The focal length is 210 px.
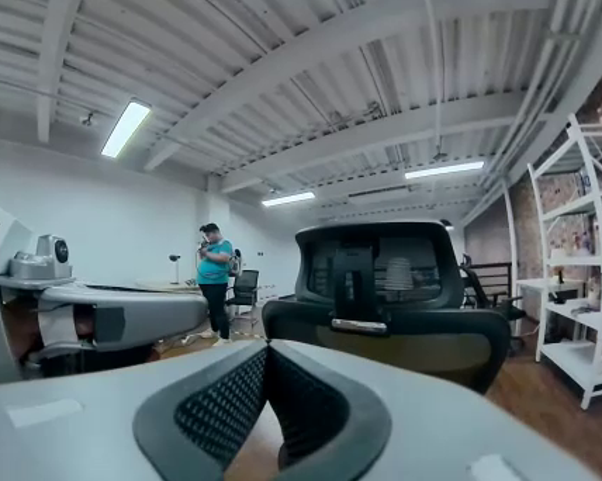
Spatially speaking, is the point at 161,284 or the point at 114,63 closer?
the point at 114,63

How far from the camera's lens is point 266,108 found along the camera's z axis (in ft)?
7.794

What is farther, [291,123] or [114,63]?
[291,123]

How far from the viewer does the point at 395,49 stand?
5.050 ft

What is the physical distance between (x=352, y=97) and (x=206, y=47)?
5.602 feet

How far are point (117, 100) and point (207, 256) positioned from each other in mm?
2291

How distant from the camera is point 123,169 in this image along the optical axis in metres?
2.549

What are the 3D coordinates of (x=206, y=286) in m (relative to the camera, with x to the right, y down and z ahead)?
(-1.241, 0.618, 2.595)

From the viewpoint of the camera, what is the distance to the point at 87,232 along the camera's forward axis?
7.041 feet

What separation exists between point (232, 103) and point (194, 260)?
298.8 cm

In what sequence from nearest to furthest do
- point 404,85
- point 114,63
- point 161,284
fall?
point 114,63, point 404,85, point 161,284

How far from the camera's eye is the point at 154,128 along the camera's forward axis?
93.02 inches

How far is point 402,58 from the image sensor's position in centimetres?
162.9

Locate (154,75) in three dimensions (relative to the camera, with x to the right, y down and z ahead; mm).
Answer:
(-1466, -1723, 1513)

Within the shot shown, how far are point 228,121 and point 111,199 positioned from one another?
214.8 cm

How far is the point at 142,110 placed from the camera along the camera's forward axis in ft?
4.333

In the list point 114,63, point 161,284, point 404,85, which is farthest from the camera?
point 161,284

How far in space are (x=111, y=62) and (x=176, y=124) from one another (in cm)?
118.4

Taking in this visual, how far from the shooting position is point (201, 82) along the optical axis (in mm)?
1780

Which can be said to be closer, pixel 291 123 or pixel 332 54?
pixel 332 54

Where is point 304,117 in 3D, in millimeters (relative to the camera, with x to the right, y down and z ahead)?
(81, -1648, 2607)

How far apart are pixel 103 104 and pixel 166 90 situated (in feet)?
2.998

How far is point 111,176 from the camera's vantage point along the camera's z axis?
7.890 ft
